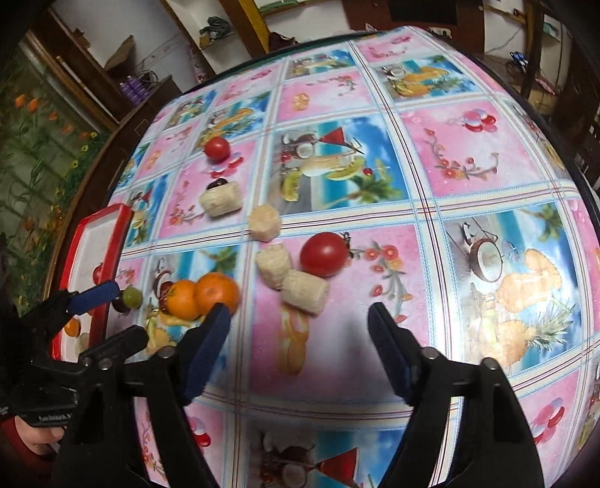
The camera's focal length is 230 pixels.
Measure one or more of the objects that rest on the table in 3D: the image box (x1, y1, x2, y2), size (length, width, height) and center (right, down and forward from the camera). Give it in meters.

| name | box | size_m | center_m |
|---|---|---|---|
| white corn cob piece | [282, 269, 330, 315] | [0.028, 0.022, 0.023] | [0.005, 0.033, 0.150] |

